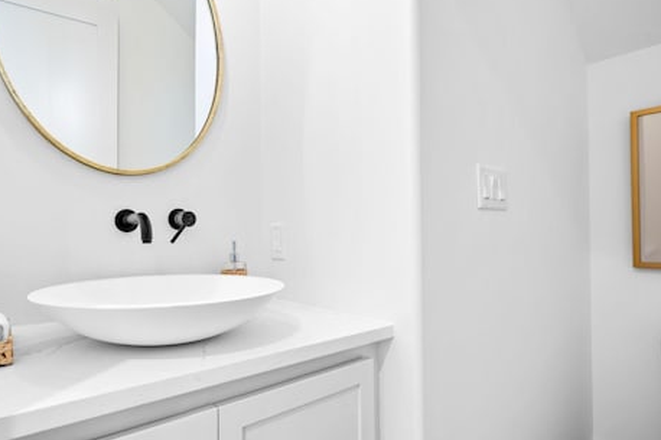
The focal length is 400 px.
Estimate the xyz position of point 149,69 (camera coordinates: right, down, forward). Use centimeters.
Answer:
(-52, -43, 110)

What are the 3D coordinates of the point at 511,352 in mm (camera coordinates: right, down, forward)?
(534, 402, 1252)

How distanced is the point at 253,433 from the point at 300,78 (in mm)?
976

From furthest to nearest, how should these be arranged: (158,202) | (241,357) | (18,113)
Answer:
(158,202), (18,113), (241,357)

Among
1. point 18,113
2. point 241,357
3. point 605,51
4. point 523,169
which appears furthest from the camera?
point 605,51

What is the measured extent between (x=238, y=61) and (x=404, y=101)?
0.66 m

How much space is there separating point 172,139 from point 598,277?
1.74m

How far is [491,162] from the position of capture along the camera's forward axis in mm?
1201

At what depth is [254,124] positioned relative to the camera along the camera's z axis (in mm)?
1352

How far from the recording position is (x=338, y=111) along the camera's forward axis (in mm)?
1100

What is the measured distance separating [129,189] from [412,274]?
0.77 m

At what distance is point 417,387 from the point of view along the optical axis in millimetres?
907

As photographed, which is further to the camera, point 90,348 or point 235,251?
point 235,251

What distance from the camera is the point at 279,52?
51.6 inches

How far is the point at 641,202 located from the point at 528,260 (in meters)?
0.62

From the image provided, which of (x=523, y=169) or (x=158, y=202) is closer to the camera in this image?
(x=158, y=202)

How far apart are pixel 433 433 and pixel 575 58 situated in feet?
5.11

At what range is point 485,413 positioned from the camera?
3.70ft

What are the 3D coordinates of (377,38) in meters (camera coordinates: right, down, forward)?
(0.11, -0.44, 1.01)

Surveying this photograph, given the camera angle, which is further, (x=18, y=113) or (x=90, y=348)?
(x=18, y=113)

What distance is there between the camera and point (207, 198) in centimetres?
120

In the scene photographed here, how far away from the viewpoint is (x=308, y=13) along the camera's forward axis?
3.96 feet

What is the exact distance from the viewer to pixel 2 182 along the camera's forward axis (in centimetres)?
82
